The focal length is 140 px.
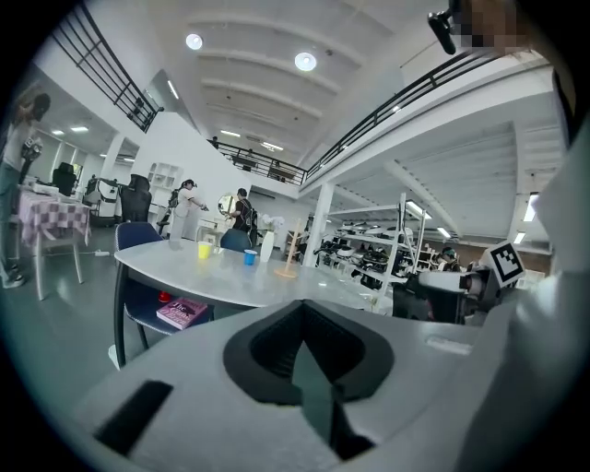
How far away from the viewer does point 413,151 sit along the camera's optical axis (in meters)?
1.54

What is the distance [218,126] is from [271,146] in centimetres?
321.7

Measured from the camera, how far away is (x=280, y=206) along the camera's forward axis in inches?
237.05

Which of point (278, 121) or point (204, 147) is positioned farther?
point (278, 121)

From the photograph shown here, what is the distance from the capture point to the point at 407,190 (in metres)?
2.76

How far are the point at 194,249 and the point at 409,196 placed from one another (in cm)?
429.5

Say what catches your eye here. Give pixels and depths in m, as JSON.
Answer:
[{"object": "yellow cup", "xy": [203, 251], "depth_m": 0.617}]

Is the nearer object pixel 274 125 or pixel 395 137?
pixel 395 137

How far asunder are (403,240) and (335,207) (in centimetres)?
425.1

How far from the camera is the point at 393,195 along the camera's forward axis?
333.8cm

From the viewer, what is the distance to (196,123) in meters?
4.59

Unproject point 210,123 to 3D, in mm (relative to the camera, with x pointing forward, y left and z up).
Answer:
(5389, 4625, 5759)

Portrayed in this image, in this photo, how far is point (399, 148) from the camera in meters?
1.46

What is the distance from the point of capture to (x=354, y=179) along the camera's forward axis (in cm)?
320.6

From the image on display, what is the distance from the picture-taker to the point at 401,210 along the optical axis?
1.33 m

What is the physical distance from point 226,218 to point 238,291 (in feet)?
11.37

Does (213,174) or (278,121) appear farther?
(278,121)

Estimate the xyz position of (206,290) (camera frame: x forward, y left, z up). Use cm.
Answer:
(37.0, 28.8, -18.0)
